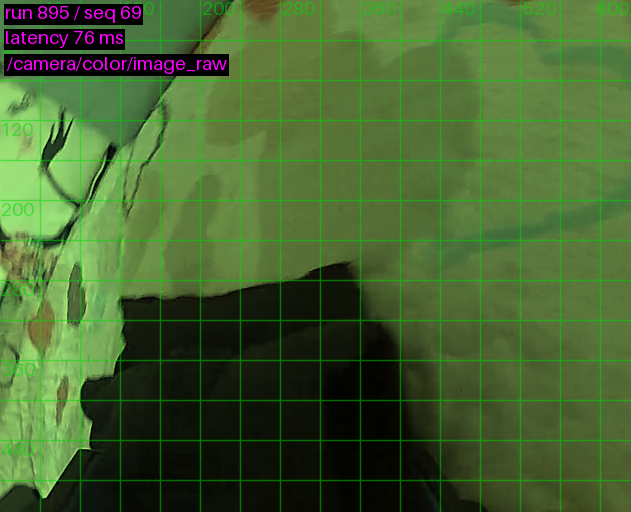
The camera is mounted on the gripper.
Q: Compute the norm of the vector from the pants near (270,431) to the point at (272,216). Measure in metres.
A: about 0.111 meters
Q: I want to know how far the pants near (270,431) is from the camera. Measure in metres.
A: about 0.100 meters
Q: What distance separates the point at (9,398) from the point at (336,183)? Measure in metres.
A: about 0.686 meters
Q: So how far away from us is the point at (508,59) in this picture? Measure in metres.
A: about 0.128 meters
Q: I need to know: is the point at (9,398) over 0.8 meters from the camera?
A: no
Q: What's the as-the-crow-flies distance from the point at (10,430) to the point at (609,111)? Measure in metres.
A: about 0.766 meters
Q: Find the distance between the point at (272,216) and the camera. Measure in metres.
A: about 0.195 meters
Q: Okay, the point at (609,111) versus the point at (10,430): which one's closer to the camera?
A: the point at (609,111)
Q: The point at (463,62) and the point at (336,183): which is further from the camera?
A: the point at (336,183)
